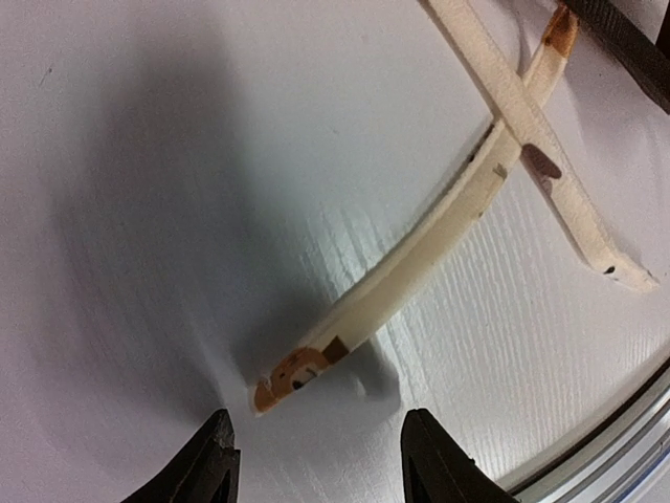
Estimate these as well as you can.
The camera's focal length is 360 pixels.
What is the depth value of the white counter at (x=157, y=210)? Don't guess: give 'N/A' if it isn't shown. About 0.088 meters
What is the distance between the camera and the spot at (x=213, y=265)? About 0.091 meters
